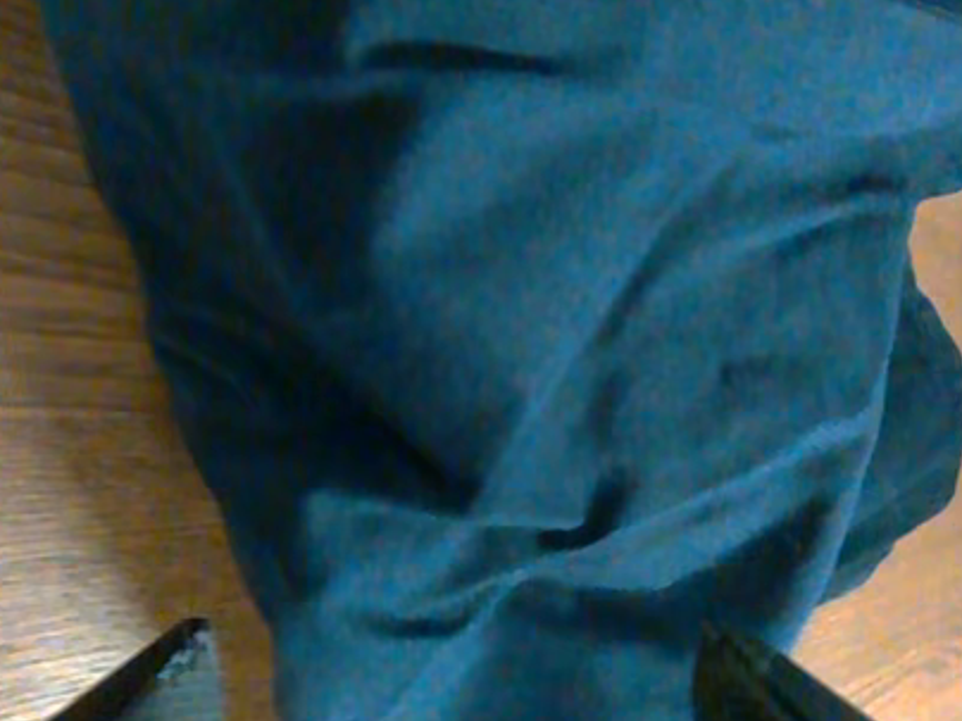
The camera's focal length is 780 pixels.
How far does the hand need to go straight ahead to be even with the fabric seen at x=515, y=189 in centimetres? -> About 6.2 cm.
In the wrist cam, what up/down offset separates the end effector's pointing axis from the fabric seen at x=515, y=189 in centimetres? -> Nudge it 4.4 cm up.
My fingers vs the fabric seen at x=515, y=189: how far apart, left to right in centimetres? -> 1.0 cm to the right, roughly.
